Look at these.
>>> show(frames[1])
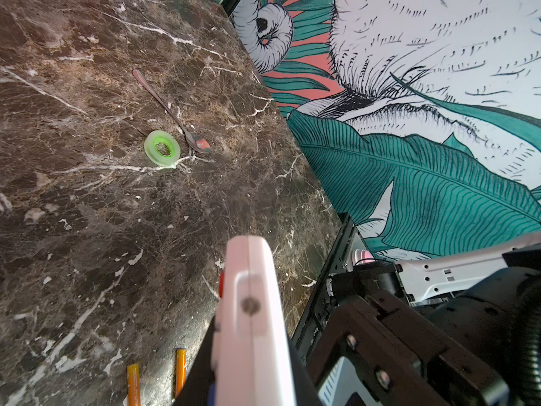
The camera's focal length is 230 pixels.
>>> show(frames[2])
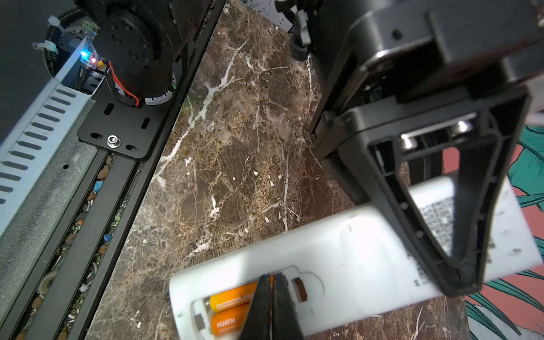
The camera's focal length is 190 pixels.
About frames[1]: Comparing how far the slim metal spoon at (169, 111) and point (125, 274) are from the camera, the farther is the slim metal spoon at (169, 111).
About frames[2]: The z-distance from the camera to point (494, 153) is 7.4 cm.
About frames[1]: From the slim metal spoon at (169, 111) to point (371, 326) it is 37.9 cm.
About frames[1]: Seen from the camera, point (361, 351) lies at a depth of 13.1 cm.
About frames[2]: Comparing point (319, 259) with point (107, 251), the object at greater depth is point (107, 251).
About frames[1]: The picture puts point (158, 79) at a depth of 36.8 cm.
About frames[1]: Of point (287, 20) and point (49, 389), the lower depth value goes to point (49, 389).
